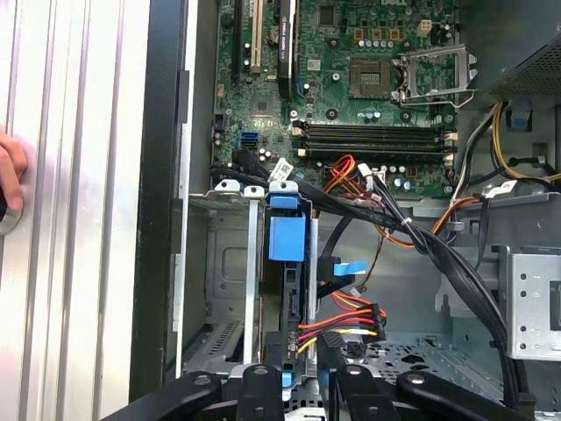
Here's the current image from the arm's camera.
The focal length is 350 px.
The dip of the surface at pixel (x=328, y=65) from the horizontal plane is 0 deg.
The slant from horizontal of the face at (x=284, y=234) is 3 deg.
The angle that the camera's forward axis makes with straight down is 4 deg.
